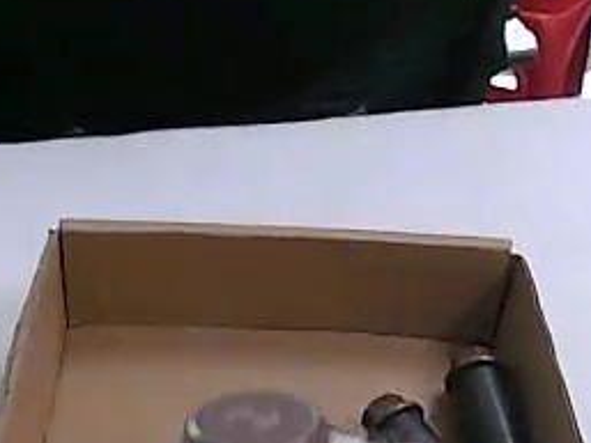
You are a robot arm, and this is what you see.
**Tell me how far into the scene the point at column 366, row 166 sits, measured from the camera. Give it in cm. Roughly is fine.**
Maybe 48 centimetres.

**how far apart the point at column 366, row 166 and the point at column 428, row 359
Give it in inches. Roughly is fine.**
~5 inches

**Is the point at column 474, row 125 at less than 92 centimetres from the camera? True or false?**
True

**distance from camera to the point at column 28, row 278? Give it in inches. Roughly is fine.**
It's about 16 inches away.

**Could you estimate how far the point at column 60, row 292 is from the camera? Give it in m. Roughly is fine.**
The depth is 0.36 metres.

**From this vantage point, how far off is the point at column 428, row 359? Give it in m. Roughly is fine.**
The camera is 0.36 metres from the point at column 428, row 359.

